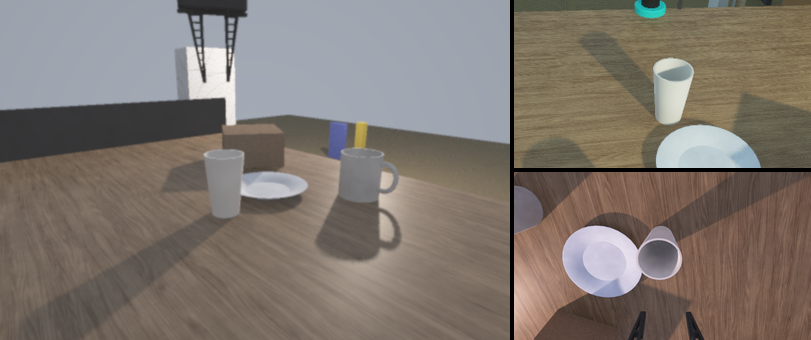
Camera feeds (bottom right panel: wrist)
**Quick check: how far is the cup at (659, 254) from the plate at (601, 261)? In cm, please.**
roughly 14cm

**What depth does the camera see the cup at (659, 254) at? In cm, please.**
roughly 36cm

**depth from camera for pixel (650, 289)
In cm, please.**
roughly 43cm

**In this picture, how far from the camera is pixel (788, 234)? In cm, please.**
roughly 37cm

